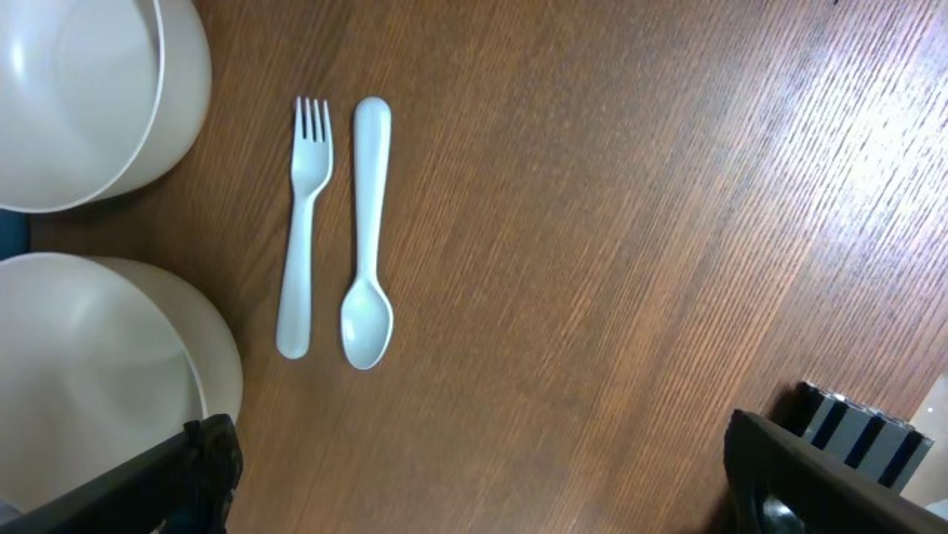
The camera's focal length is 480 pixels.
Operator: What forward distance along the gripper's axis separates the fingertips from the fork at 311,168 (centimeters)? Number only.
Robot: 21.5
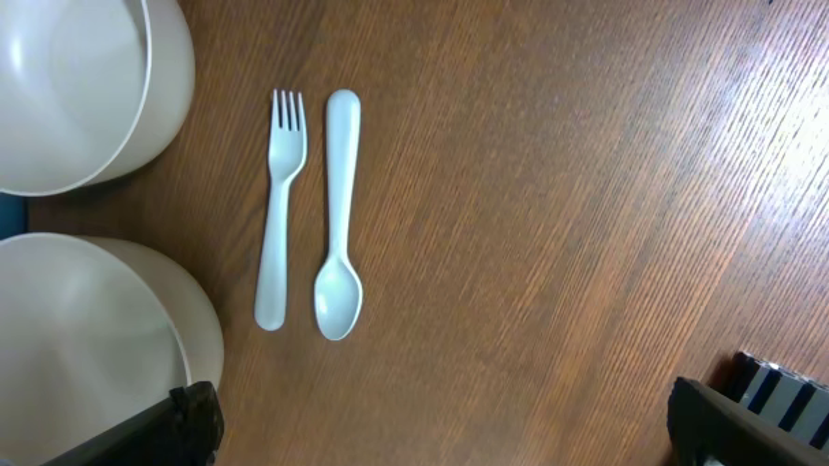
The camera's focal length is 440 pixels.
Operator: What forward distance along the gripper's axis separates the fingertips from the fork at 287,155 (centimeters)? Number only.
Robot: 21.5
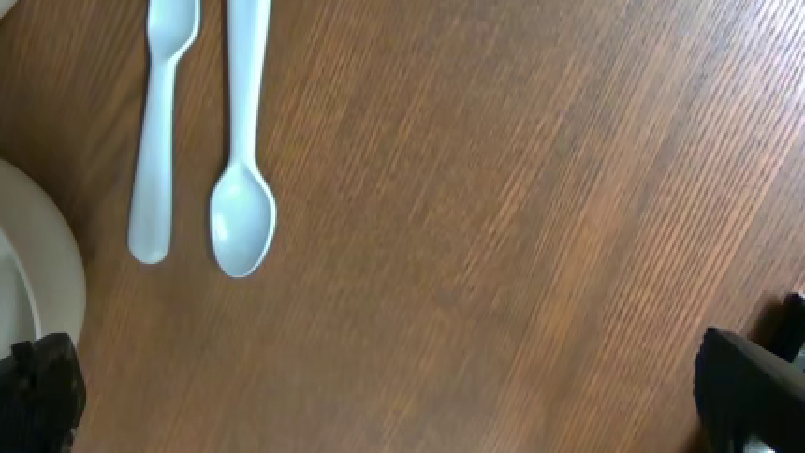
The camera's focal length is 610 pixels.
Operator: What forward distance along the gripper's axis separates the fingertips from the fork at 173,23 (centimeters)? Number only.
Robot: 21.5
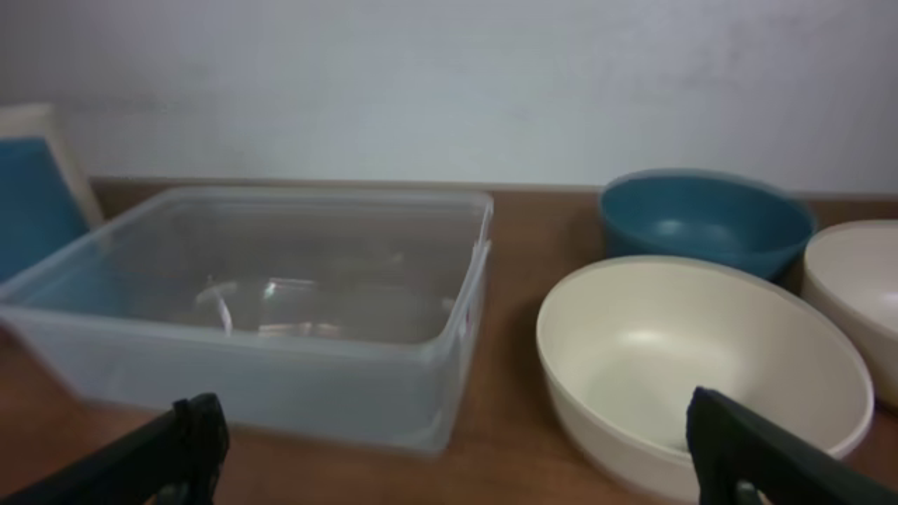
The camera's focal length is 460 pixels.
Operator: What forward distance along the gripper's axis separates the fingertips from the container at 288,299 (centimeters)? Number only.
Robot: 30.5
